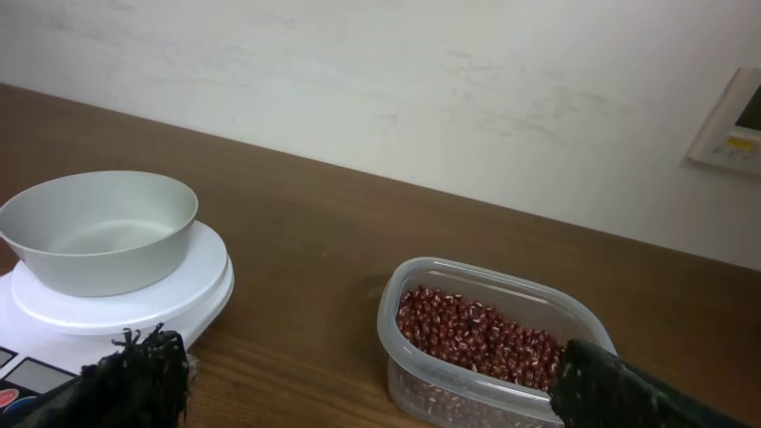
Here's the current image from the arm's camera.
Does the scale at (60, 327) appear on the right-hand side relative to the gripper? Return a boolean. false
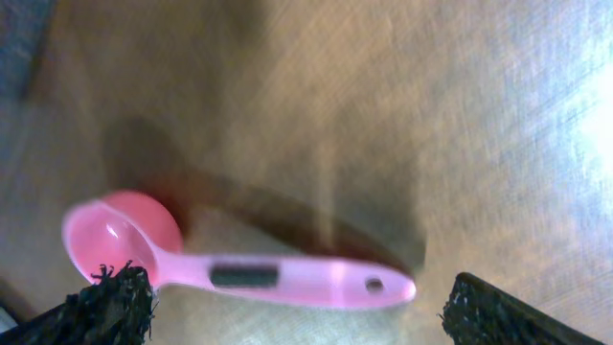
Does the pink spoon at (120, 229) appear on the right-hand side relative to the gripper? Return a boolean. false
